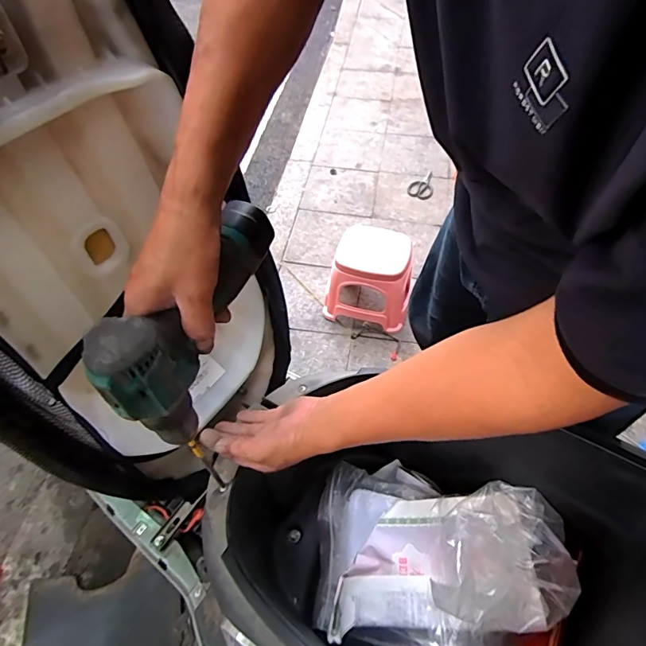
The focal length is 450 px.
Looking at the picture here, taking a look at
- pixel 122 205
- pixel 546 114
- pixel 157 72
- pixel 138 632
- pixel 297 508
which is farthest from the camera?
pixel 138 632

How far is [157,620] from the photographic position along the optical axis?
3.003 feet

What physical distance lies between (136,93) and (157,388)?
0.259m

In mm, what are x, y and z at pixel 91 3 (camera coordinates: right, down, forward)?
(-181, -250, 351)

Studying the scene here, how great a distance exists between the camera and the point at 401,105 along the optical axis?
2.193 m

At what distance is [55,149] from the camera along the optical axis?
0.370 metres

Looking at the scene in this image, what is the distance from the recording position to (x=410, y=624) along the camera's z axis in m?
0.537

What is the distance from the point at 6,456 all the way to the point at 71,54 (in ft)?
3.776

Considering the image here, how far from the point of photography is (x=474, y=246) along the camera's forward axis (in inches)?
18.10

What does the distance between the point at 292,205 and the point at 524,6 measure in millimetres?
1644

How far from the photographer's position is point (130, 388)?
0.331 m

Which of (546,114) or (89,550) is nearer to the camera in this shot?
(546,114)

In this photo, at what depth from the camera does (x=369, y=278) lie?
1303mm

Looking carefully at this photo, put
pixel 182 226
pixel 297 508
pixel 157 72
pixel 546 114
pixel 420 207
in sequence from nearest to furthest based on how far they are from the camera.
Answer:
pixel 546 114
pixel 182 226
pixel 157 72
pixel 297 508
pixel 420 207

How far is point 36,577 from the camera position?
1.003 m

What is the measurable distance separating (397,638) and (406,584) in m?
0.059

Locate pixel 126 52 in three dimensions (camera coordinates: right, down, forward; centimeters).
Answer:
(-16.8, -23.1, 38.3)

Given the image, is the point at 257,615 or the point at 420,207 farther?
the point at 420,207

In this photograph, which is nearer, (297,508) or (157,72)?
(157,72)

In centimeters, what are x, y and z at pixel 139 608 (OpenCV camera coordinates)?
(-38.3, 59.6, 93.7)

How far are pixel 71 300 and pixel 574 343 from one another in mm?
426

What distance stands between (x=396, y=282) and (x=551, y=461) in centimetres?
84.6

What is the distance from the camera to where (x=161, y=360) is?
339mm
